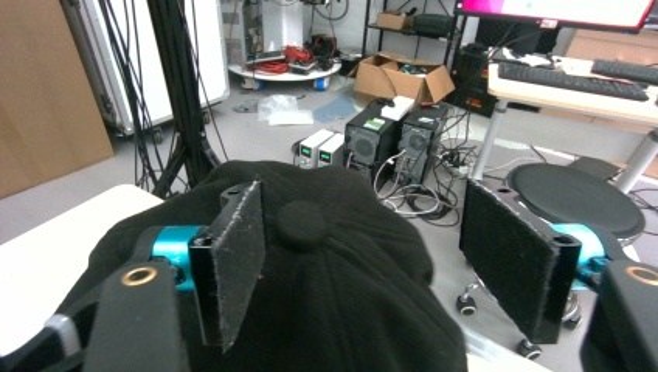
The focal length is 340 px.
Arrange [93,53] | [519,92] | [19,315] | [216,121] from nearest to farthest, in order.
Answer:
[19,315] → [519,92] → [93,53] → [216,121]

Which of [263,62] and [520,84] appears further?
[263,62]

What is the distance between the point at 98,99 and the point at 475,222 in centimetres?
206.7

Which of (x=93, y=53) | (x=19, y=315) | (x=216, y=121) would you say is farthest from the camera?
(x=216, y=121)

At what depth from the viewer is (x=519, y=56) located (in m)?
1.34

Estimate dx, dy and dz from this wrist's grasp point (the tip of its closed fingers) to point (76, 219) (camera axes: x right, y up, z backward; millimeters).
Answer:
(-383, -40, -386)

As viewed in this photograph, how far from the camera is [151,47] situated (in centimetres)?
167.0

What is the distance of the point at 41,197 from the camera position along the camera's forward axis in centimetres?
150.4

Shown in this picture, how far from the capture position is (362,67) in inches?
96.65

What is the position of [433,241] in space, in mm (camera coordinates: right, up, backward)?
(438, -224, -1390)

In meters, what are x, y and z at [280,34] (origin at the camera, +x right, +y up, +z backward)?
(-0.383, 1.226, -2.704)

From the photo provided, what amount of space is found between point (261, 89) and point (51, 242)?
2409 millimetres

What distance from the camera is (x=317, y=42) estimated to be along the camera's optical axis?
3007mm

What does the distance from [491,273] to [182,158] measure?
1351 mm

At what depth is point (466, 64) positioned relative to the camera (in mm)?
2436

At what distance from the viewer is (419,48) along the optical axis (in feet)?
9.34

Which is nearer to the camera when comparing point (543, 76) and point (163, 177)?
point (543, 76)

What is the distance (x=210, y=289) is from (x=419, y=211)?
5.002ft

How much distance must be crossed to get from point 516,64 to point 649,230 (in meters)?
1.04

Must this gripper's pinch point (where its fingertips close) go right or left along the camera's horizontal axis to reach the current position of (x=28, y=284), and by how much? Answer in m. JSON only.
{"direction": "left", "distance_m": 0.361}

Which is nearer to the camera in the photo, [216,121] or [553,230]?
[553,230]

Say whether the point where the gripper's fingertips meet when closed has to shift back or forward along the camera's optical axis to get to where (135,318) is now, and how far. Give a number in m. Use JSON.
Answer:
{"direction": "back", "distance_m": 0.059}

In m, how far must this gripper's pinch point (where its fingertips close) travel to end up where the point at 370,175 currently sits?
1.41

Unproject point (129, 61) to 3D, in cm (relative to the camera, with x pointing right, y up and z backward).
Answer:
(-60.6, 38.5, -102.3)

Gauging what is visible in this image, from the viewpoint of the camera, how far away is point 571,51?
1914 millimetres

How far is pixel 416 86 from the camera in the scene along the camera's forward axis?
221.0cm

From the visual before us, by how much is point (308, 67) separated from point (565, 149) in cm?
187.5
